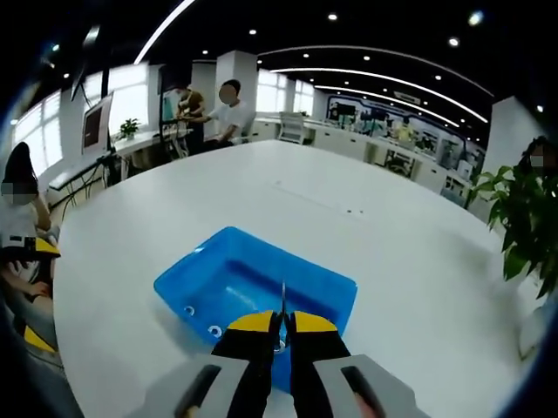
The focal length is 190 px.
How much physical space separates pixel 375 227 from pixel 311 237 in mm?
151

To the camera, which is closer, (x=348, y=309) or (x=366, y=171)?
(x=348, y=309)

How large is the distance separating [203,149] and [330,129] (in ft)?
5.609

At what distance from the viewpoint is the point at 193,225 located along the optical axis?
1.012 ft

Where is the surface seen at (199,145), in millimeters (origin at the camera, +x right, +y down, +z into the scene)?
(-1019, -943, 1993)

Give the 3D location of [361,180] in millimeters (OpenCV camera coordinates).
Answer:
(275, -141, 580)

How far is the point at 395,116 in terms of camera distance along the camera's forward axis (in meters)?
4.012

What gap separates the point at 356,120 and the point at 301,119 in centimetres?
290.5

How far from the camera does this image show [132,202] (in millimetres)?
358

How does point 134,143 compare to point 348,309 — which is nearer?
point 348,309

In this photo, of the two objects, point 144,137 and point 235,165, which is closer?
point 235,165

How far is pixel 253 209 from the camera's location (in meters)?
0.367

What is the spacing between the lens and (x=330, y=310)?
187mm

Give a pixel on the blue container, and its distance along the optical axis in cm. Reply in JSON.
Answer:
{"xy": [244, 269], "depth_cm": 22.9}

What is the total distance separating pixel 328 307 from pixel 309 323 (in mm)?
118

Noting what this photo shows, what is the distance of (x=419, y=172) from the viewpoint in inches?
71.17

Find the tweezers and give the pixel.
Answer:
(282, 300)

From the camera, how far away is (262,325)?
82 mm

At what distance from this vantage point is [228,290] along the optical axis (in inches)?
8.03
